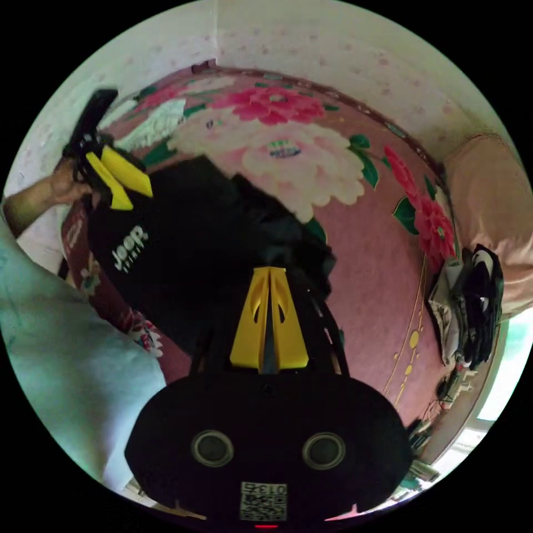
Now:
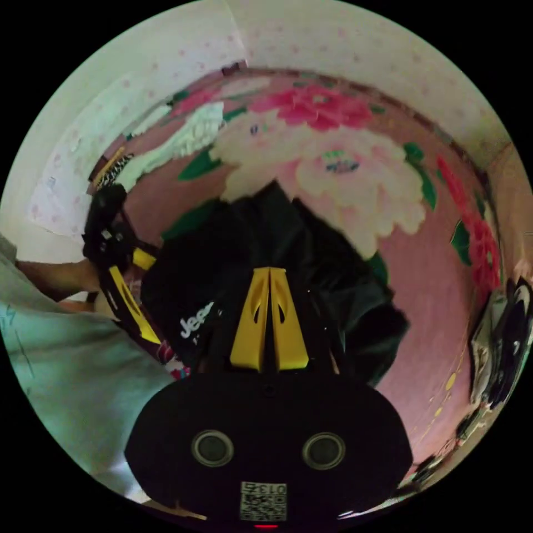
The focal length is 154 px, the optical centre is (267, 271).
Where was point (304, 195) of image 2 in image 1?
[247, 175]
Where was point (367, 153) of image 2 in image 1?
[310, 142]
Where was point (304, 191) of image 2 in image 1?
[247, 172]
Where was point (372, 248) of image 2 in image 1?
[308, 214]
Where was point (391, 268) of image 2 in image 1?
[328, 232]
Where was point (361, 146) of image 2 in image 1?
[305, 136]
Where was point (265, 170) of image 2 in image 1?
[215, 157]
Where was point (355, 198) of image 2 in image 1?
[294, 176]
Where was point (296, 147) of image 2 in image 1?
[245, 138]
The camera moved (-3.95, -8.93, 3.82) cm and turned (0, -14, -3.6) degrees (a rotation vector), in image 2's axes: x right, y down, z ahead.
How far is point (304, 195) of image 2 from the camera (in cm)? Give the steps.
Same point in image 1: (247, 175)
Lens distortion: too large to triangulate
Depth ≈ 38.1 cm
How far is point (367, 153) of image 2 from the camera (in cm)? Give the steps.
Same point in image 1: (310, 142)
Lens distortion: too large to triangulate
Depth ≈ 39.0 cm
